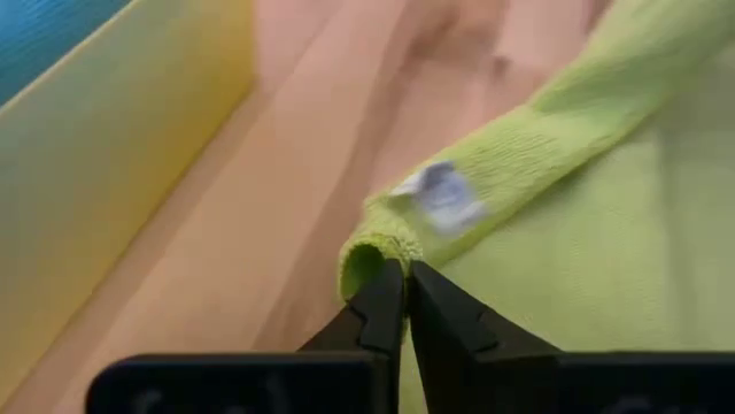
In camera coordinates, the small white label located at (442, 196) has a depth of 5.5 inches.
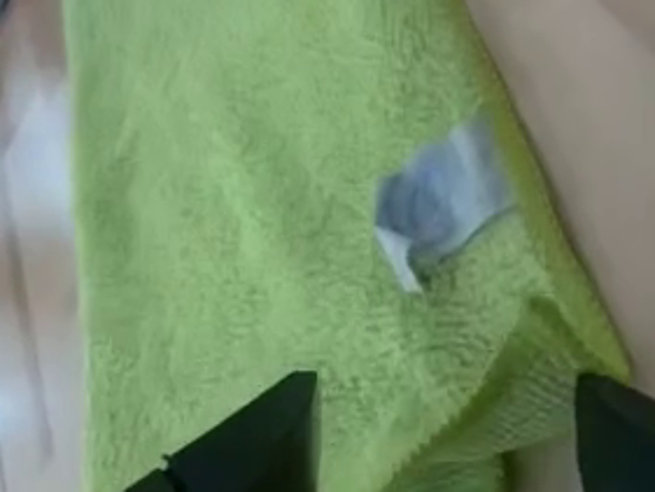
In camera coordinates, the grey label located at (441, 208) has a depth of 5.8 inches.
